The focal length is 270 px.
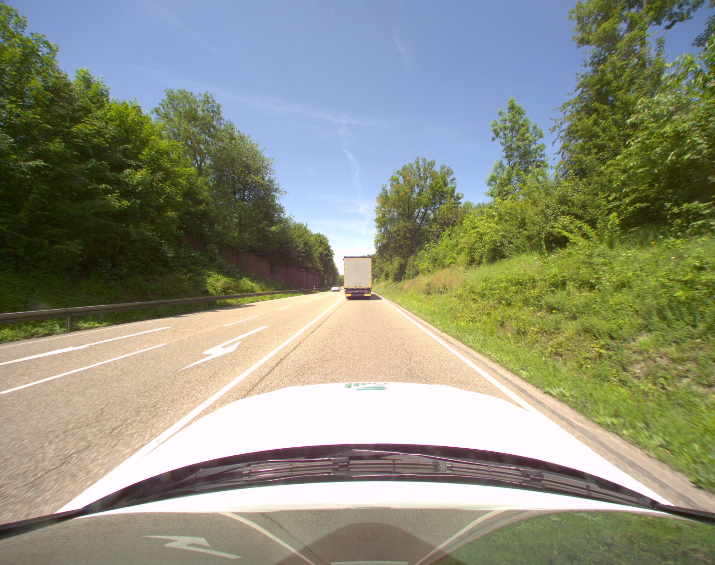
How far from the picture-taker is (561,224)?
9.80 m

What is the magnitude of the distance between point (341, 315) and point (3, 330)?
1121 cm

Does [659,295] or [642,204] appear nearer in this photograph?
[659,295]

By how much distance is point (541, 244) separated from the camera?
10.7 m

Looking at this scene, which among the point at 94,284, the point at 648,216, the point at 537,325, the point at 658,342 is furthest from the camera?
the point at 94,284

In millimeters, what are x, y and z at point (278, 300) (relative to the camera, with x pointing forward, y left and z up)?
(25534, 8034, -1835)

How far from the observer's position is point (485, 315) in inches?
363

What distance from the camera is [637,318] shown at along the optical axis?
14.7ft

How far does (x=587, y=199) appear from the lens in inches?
361

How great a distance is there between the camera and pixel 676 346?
3.73 m

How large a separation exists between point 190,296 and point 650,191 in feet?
74.4

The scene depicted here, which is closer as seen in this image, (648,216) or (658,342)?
(658,342)

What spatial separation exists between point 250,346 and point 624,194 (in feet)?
37.2

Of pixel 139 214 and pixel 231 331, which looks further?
pixel 139 214

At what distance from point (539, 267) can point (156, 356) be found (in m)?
11.4

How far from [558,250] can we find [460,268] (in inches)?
300

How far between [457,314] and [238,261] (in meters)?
29.9

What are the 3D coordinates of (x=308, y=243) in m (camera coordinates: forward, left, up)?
(59.16, 11.93, 8.15)

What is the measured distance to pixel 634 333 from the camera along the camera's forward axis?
4347mm

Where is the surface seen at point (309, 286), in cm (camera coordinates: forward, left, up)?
(5662, 1124, -124)

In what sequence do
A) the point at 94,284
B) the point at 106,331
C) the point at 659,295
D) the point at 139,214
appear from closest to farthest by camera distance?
the point at 659,295, the point at 106,331, the point at 94,284, the point at 139,214

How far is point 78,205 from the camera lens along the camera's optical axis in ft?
36.9

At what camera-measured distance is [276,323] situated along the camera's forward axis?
34.2 ft
